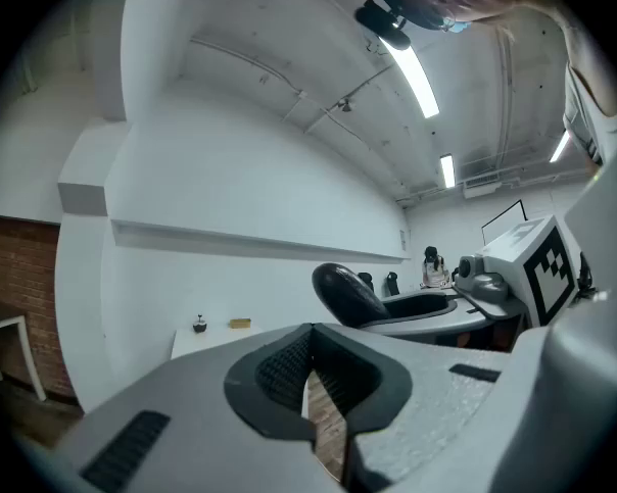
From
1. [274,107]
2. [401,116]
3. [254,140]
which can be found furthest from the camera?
[401,116]

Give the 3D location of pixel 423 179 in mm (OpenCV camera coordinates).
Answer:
(3004, -1775, 3309)

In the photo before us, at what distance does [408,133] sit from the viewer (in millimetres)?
2129

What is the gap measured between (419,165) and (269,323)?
422.6cm

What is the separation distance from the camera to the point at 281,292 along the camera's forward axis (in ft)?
5.148

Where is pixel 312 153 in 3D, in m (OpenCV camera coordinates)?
(0.052, -1.367, 2.068)

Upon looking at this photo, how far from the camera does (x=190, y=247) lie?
1103 mm

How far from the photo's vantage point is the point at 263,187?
1467mm

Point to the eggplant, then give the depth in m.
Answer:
[347,293], 0.117 m

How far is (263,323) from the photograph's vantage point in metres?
1.379

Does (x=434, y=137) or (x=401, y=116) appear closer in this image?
(x=401, y=116)

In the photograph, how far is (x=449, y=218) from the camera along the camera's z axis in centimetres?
354.5

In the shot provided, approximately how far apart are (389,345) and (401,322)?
0.122 ft

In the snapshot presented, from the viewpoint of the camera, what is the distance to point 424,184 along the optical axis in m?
3.498

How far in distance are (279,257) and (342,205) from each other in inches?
51.48

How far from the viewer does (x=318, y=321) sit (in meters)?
1.804

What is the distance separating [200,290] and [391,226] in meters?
3.928

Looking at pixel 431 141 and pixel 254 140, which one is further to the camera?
pixel 431 141
